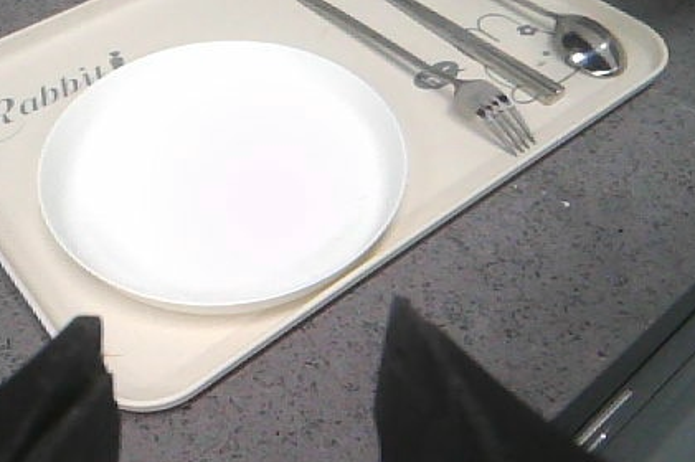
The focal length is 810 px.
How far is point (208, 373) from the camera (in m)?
0.334
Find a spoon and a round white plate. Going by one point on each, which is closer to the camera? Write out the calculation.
Spoon: at (585, 42), depth ~ 46.9 cm
Round white plate: at (222, 175), depth ~ 41.3 cm
Depths: 41.3 < 46.9
Answer: round white plate
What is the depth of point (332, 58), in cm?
47.9
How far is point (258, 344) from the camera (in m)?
0.342
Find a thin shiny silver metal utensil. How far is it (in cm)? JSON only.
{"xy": [507, 66], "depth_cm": 46.1}
